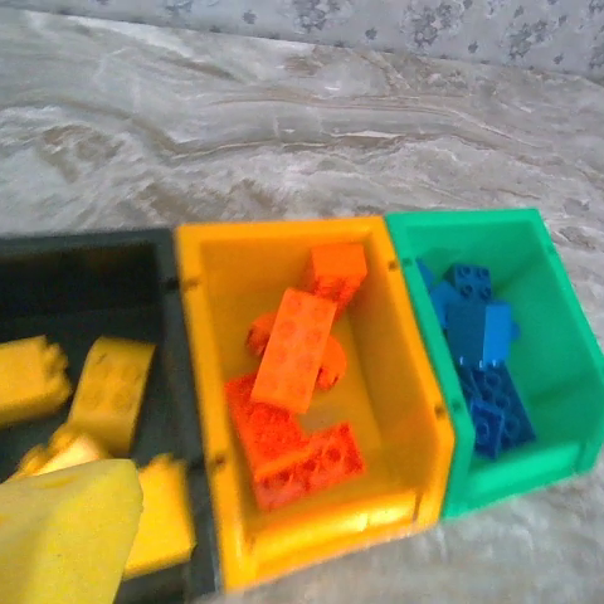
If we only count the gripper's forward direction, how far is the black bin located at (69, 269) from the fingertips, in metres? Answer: 0.160 m
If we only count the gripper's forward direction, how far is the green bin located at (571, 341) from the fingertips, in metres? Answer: 0.214 m
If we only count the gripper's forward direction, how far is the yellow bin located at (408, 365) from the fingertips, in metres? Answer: 0.166 m
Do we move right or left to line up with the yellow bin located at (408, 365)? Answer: Right
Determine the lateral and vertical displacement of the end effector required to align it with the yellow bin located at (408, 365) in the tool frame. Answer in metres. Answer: 0.015 m right, 0.079 m down
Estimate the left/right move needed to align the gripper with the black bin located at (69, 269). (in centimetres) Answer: 15.8 cm left
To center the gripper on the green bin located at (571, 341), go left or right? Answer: Right
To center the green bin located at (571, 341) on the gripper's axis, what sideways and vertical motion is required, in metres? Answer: 0.125 m right, 0.091 m down
